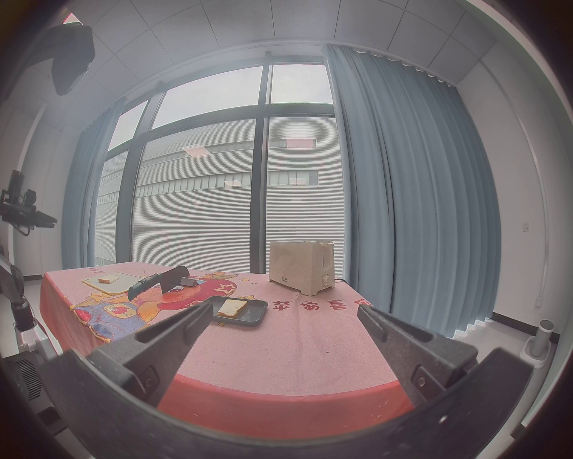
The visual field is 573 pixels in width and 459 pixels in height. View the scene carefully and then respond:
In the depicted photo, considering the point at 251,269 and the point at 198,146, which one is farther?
the point at 198,146

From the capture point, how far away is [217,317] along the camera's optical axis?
27.6cm

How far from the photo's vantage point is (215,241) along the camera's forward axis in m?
1.12

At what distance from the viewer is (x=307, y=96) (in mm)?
1102

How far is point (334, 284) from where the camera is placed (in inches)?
21.27

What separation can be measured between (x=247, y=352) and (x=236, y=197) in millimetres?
1061

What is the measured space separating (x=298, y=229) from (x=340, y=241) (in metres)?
0.29

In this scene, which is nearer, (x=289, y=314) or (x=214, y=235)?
(x=289, y=314)

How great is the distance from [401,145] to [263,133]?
1003 mm

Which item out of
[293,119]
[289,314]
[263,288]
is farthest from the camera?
[293,119]

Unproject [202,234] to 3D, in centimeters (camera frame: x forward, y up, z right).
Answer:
(113.1, -3.2, -64.1)

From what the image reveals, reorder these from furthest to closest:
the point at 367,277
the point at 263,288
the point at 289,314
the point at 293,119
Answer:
the point at 293,119, the point at 367,277, the point at 263,288, the point at 289,314

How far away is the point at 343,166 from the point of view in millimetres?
872

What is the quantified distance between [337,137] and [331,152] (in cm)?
14.4

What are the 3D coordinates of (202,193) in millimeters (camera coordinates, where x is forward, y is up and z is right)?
(1143, 292, -655)

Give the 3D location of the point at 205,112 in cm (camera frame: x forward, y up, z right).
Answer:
(115.4, 110.5, -74.3)

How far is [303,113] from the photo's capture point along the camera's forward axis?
3.529 ft

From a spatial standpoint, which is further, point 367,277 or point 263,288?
point 367,277

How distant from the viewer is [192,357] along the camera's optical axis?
16.3 centimetres

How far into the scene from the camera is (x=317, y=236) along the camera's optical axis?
40.87 inches

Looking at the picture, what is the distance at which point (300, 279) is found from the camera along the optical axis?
46.7 cm

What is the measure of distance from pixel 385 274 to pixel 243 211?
98.9 centimetres

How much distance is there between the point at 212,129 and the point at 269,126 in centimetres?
53.2
